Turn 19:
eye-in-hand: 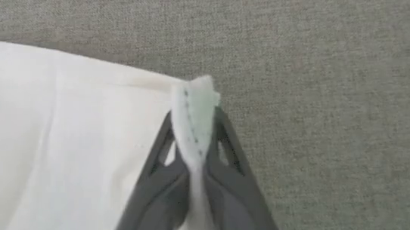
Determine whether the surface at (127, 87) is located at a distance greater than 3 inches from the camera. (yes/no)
yes
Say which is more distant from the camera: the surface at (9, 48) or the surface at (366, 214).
The surface at (9, 48) is deeper.
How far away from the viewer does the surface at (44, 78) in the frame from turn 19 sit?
The camera is 7 inches from the surface at (44, 78) in the frame from turn 19.
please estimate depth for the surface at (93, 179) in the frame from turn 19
Around 6 inches.
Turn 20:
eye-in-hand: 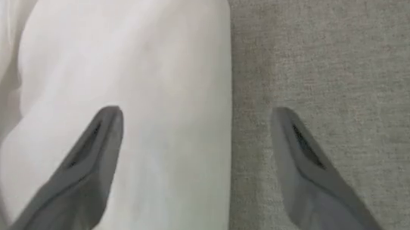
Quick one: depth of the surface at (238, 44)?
Approximately 7 inches.
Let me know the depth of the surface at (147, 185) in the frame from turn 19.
3 inches, roughly.
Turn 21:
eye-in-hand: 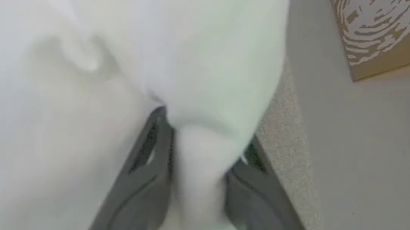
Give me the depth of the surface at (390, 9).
Depth: 24 inches.
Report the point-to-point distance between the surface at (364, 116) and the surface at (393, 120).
Estimated: 3 inches.
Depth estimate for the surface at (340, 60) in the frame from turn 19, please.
Estimated at 6 inches.
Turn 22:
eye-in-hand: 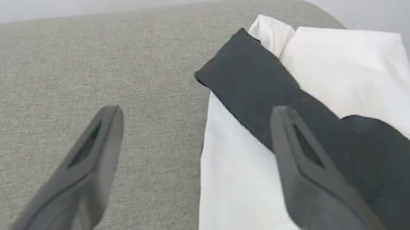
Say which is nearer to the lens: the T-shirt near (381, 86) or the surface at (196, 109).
It looks like the T-shirt near (381, 86) is nearer.
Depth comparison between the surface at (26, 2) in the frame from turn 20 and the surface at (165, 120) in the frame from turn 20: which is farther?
The surface at (26, 2) in the frame from turn 20 is deeper.
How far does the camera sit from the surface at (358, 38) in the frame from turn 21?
About 27 inches.
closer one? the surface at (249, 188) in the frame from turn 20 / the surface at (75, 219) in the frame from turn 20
The surface at (75, 219) in the frame from turn 20 is the nearer one.
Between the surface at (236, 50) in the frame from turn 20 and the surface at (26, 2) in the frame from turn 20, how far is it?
Somewhere around 4 inches.
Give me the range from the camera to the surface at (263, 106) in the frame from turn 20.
About 7 inches from the camera.
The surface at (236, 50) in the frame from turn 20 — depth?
7 inches.
